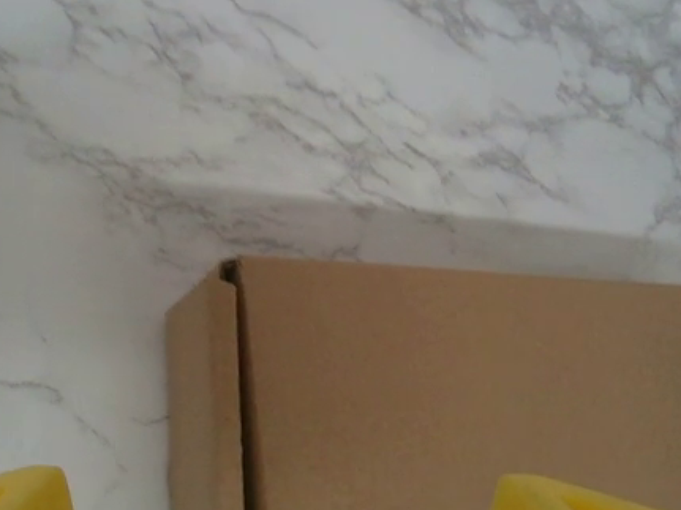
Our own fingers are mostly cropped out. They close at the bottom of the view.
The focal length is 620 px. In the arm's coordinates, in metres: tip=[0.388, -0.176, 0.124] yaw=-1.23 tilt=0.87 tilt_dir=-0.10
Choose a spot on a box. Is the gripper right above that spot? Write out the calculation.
Box: at (354, 403)
Going straight down, the gripper lands at: (122, 481)
Error right in the image ~ 0.049 m
Error up in the image ~ 0.023 m
Image right, in the arm's axes = (cos(yaw), sin(yaw)) = (cos(-1.23), sin(-1.23)) = (0.334, -0.942)
Image up, in the arm's axes = (-sin(yaw), cos(yaw)) = (0.942, 0.334)
Move = error right * image right + error up * image up = 0.049 * (0.334, -0.942) + 0.023 * (0.942, 0.334) = (0.038, -0.038) m
New position = tip + move = (0.388, -0.176) + (0.038, -0.038) = (0.426, -0.214) m
Distance to move = sqrt(0.038**2 + (-0.038)**2) = 0.054 m
Lined up (within 0.02 m)? 0.054 >= 0.02, so no
